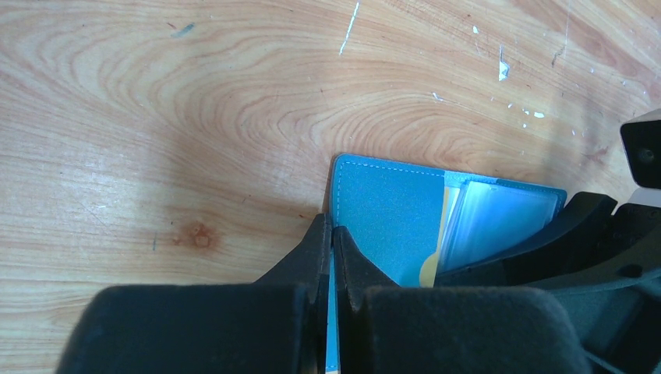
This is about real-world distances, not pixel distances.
Tell me how far it is between the point at <154, 260> and the point at <473, 89>.
Answer:
0.168m
I want the one farther from the camera, the point at <473, 89> or the point at <53, 204>.
Answer:
the point at <473, 89>
Given 0.3m, is the point at <497, 127> nearer the camera than that?
Answer:
yes
The point at <154, 260>: more than 0.2m from the lens or not?
Answer:
no
Find the depth of the point at <599, 325>.
Answer:
0.145m
The point at <627, 333> is it farther from camera than the point at <589, 82>?
Answer:
no
